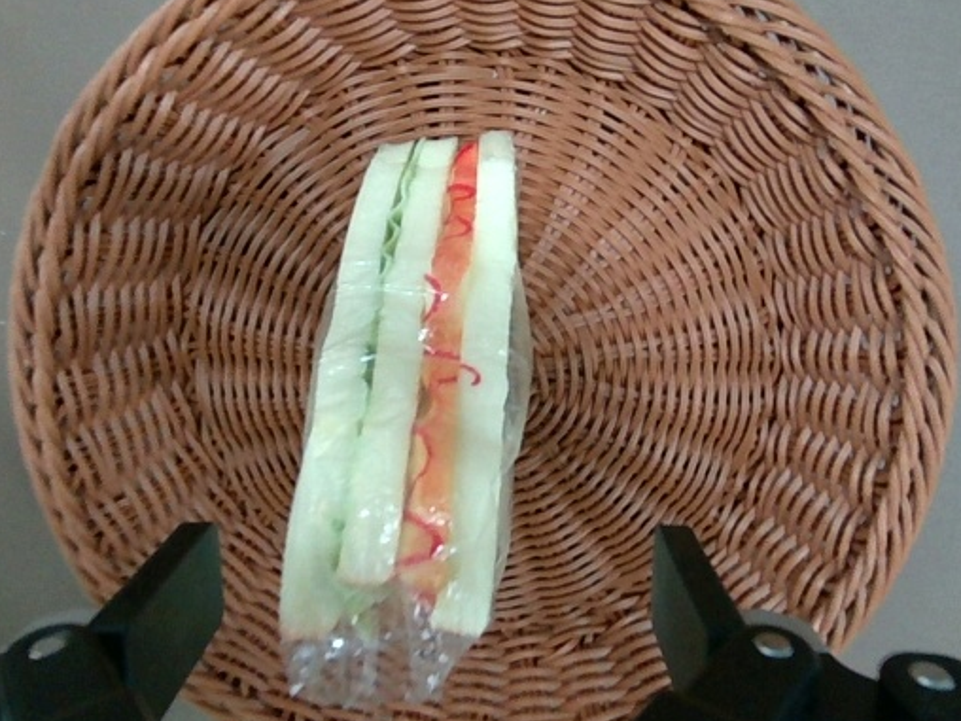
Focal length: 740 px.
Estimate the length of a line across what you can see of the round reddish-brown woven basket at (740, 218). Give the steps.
Physical span ≈ 28.7 cm
Opposite edges: (10, 318), (954, 318)
Span in the image = 954 - 10 = 944 px
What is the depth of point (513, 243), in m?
0.208
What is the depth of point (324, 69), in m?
0.244
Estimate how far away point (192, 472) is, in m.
0.274
